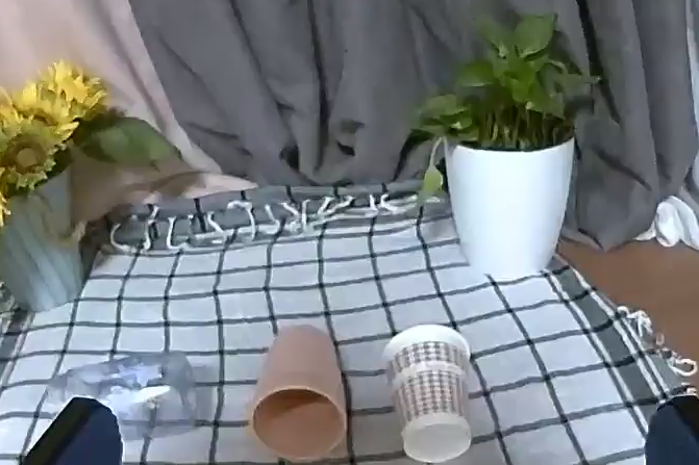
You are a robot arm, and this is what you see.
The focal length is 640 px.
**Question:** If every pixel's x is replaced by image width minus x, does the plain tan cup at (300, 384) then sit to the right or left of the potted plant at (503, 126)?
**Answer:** right

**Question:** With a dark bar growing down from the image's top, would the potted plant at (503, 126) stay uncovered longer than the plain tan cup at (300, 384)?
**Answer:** no

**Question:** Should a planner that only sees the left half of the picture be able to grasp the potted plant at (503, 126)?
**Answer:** no

